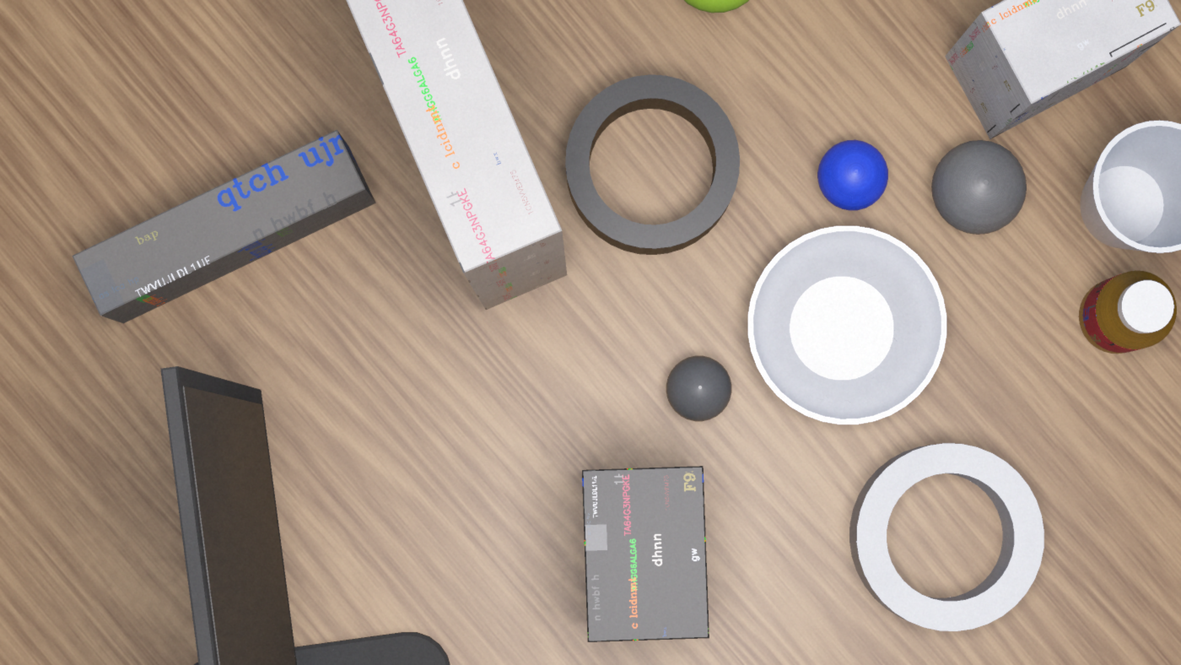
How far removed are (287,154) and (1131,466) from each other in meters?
0.545

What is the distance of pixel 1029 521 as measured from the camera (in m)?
1.654

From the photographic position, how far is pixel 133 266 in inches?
64.04

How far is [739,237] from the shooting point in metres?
1.711

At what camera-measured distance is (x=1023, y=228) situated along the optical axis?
1.711m

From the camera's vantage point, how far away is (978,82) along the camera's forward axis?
1660 mm

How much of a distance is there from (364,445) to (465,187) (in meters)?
0.338

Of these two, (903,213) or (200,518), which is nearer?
(200,518)

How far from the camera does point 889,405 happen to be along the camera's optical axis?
167.2 cm

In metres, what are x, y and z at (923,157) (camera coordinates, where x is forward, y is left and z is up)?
(1.713, -0.204, 0.107)

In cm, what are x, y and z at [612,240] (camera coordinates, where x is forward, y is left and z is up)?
(167.7, -1.3, 5.5)

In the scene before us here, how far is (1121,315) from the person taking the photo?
161.7 centimetres

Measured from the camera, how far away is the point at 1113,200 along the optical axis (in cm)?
170.8

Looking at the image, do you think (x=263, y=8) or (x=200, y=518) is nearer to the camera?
(x=200, y=518)

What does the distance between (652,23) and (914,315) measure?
24.1cm

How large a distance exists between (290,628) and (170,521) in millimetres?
157
